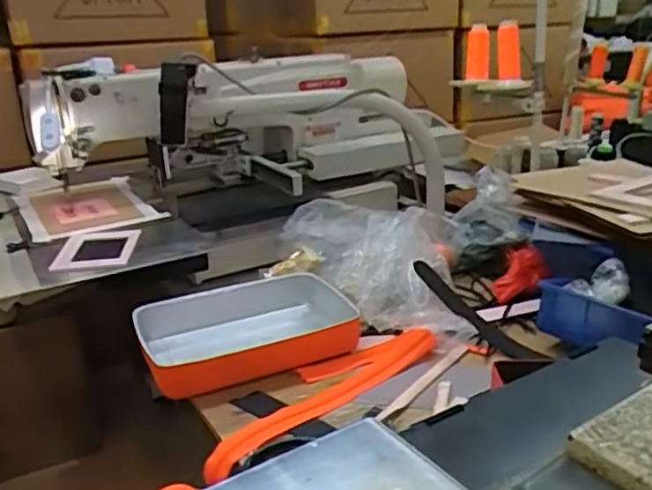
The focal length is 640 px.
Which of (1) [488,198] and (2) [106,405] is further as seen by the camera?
(2) [106,405]

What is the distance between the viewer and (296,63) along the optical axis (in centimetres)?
132.7

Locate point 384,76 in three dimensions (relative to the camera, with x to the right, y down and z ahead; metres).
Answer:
(0.136, -0.390, 1.485)

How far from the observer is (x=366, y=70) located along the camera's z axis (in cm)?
145.3

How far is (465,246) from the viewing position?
1.041m

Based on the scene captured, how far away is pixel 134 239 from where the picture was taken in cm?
104.6

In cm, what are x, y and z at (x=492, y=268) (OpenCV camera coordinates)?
(26.5, 3.7, 102.0)

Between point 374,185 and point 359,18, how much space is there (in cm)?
129.8

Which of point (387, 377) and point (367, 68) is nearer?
point (387, 377)

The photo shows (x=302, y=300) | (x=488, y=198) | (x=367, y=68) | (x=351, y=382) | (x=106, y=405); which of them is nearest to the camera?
(x=351, y=382)

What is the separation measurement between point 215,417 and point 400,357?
9.27 inches

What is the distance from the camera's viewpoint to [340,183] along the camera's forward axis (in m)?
1.339

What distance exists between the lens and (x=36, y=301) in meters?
1.493

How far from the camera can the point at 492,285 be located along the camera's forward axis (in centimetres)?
95.3

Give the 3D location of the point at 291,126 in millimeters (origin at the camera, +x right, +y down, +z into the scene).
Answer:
(-71, -243, 1315)

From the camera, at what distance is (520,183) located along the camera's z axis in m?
1.022

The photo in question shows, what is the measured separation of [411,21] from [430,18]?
0.267 feet

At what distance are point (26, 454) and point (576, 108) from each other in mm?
1898

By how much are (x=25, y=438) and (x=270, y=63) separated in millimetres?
1083

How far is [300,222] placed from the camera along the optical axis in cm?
109.1

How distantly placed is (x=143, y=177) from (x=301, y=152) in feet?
1.102

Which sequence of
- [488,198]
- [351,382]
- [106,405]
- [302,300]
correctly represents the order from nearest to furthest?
[351,382] → [302,300] → [488,198] → [106,405]

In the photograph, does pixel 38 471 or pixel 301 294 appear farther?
pixel 38 471
